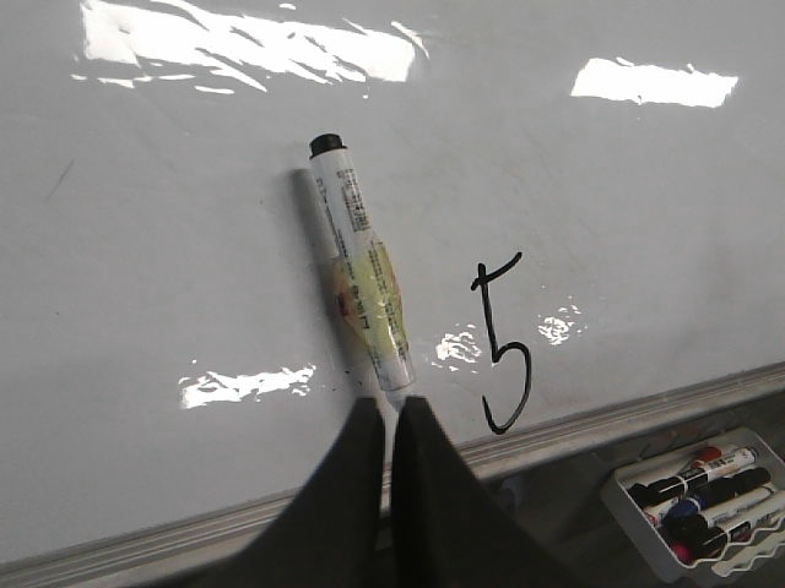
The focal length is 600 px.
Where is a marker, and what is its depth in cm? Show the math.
Position in the image: (374, 294)
Edge pixels: (331, 135), (394, 389)
Size in the image = √((394 − 331)² + (389 − 135)²) = 262 px
Real size ≈ 10.6 cm
Distance = focal length × real size ÷ size in the image = 600 × 10.6 ÷ 262 = 24.3 cm
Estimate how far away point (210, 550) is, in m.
0.225
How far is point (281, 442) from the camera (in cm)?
24.4
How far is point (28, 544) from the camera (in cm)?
20.2
